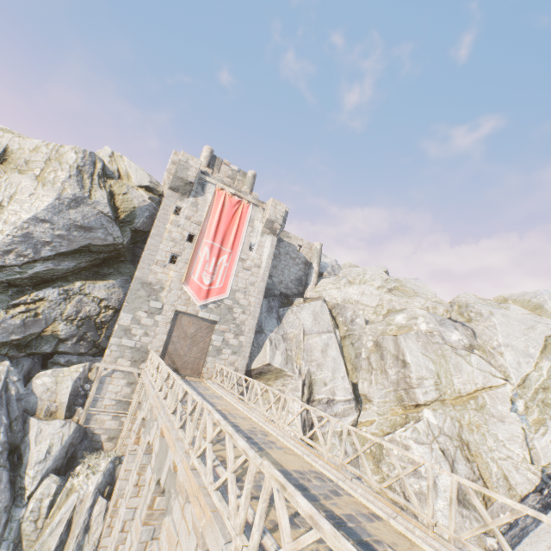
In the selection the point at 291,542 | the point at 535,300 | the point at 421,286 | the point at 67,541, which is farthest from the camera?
the point at 421,286

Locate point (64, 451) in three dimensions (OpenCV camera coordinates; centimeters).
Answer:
(-1061, 884, 1384)

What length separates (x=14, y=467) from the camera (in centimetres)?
1264

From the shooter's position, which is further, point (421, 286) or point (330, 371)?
point (421, 286)

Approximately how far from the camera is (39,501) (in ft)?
40.7

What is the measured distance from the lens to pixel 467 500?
578 inches

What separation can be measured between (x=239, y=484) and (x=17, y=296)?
16260 mm

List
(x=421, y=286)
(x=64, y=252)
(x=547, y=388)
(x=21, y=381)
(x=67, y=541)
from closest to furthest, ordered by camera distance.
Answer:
(x=67, y=541) → (x=21, y=381) → (x=64, y=252) → (x=547, y=388) → (x=421, y=286)

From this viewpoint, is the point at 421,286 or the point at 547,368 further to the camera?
the point at 421,286

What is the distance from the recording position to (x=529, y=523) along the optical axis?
40.2 feet

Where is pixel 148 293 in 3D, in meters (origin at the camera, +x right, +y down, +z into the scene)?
(-8.14, 1.13, 17.66)

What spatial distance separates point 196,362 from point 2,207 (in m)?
14.0

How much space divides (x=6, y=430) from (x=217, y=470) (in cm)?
1341

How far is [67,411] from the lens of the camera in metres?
15.0

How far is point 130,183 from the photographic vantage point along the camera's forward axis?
21.3 m

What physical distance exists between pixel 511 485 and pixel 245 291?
18803 millimetres

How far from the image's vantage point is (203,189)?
2038cm

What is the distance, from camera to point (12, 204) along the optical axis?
1512 cm

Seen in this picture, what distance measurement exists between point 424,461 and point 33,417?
57.8 feet

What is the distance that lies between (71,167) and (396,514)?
73.8ft

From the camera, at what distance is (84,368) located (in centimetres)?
1669

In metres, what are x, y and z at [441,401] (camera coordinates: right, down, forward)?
(10.91, 8.31, 18.14)

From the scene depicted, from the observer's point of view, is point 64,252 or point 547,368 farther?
point 547,368
